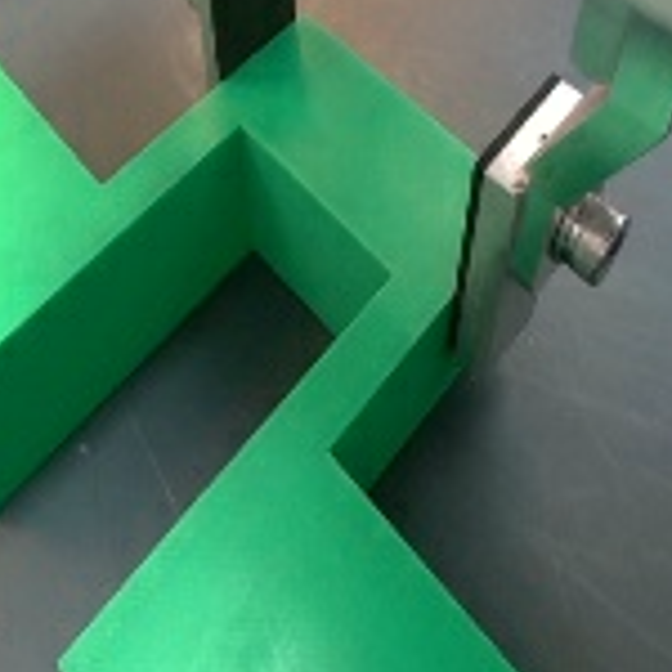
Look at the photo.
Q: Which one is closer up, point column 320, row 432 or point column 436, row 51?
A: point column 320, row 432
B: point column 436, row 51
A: A: point column 320, row 432
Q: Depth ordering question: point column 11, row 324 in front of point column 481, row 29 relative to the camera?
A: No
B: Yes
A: B: Yes
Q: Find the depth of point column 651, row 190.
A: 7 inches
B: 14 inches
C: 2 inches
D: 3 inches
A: A: 7 inches
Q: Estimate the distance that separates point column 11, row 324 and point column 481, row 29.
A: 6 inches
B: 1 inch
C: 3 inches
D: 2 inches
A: A: 6 inches
